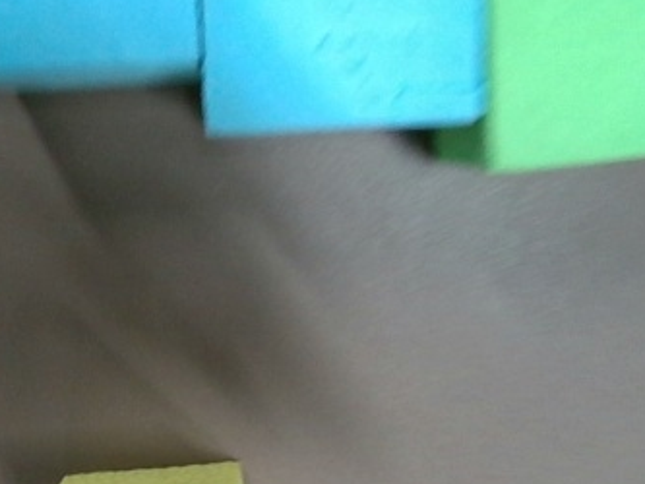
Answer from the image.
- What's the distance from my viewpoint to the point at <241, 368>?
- around 235 millimeters
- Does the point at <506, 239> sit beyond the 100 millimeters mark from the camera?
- yes
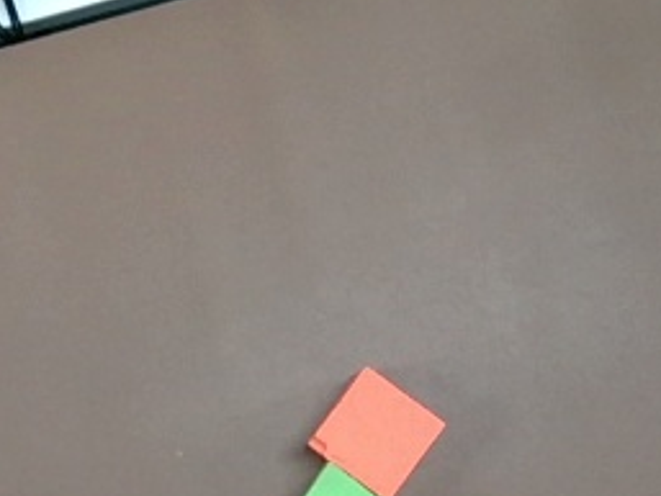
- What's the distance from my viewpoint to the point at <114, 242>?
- around 672 millimeters
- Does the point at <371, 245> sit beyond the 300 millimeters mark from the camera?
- yes
